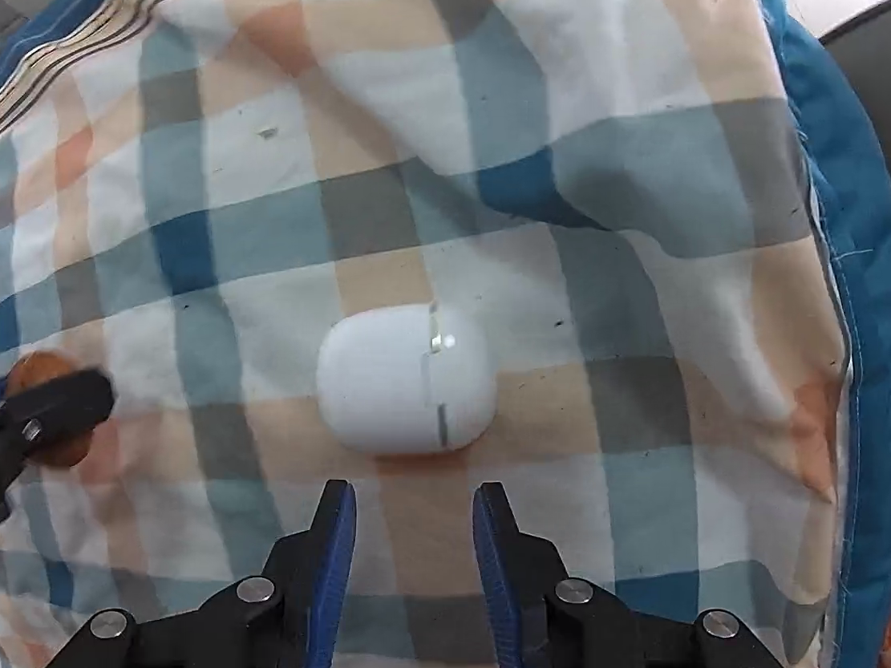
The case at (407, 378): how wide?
4.9 cm wide.
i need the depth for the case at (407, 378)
The case at (407, 378) sits about 12.6 cm away.
